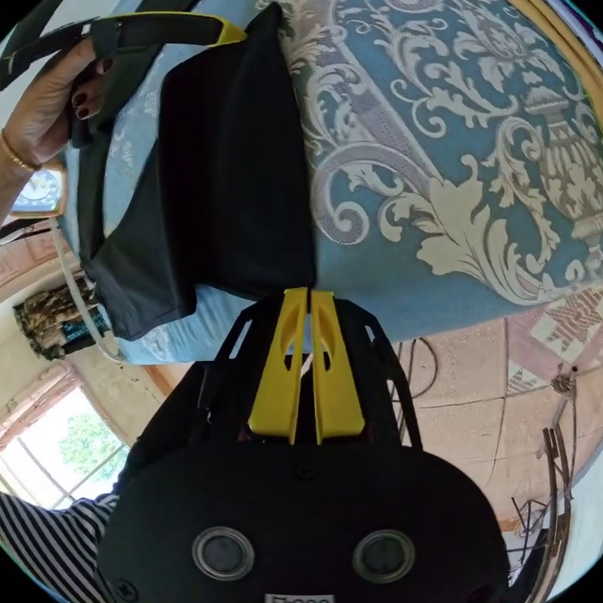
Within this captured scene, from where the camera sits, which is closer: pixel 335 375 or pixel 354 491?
pixel 354 491

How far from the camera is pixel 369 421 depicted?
6.0cm

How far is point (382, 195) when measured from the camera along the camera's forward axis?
5.22 inches

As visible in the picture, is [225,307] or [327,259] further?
[225,307]

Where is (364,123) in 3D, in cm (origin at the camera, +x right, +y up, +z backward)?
(4.2, 11.7, -11.6)

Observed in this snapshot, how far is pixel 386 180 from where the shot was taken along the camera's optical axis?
0.416 feet

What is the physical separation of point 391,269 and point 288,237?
0.273 feet

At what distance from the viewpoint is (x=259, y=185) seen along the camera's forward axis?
16.5cm

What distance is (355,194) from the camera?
140 mm

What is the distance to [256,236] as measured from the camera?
187mm

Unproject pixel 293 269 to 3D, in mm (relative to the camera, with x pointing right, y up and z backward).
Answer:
(-6, 27, -184)

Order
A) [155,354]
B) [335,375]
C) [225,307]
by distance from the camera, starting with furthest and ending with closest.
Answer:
[155,354] → [225,307] → [335,375]

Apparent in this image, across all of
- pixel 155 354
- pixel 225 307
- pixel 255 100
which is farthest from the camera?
pixel 155 354

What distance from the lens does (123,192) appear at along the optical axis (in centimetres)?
30.9

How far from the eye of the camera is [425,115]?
0.097 metres

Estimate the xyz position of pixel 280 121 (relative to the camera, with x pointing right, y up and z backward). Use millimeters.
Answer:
(-16, 134, -134)

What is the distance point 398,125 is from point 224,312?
10.09 inches

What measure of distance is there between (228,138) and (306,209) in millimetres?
100

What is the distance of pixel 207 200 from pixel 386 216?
6.61 inches

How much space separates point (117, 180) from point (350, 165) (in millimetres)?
452

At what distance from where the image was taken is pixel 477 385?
2.316 feet

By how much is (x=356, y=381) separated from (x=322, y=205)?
5.00 inches

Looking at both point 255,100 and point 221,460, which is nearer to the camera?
point 221,460
